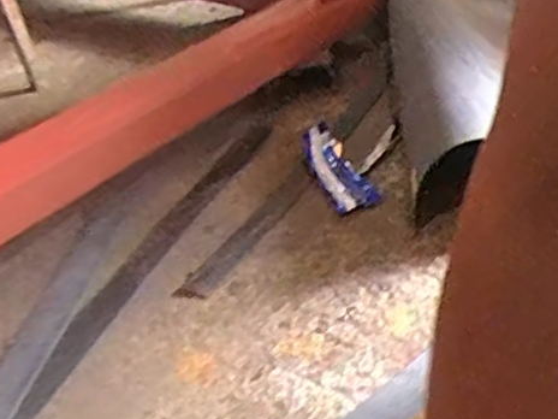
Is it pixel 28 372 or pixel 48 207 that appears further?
pixel 48 207

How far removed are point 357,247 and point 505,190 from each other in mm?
476

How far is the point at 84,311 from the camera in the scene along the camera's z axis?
78.5 cm

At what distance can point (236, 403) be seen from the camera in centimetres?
65.2

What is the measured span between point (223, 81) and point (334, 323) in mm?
412

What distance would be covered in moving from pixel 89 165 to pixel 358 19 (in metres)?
0.462

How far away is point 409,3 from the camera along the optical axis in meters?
1.185

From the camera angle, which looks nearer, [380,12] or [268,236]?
[268,236]

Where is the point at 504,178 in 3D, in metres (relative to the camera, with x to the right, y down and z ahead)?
(0.096, -0.013, 0.321)

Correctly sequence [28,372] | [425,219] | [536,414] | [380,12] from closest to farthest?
[536,414]
[28,372]
[425,219]
[380,12]

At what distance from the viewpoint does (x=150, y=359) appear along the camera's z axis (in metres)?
0.717

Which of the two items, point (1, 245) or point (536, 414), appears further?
point (1, 245)

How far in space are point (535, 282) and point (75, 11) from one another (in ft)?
4.477

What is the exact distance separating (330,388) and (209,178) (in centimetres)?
38.9

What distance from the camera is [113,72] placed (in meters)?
1.316

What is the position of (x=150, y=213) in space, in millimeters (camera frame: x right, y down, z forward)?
(-144, 5, 929)

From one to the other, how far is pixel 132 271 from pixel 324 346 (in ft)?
0.800

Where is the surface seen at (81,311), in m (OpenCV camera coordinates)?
(-0.186, 0.098, 0.784)

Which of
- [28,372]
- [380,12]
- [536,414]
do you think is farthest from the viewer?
[380,12]

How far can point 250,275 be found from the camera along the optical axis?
793 millimetres

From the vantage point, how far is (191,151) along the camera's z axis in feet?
3.147

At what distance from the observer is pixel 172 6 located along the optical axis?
4.927 ft

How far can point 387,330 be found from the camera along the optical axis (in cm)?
68.5
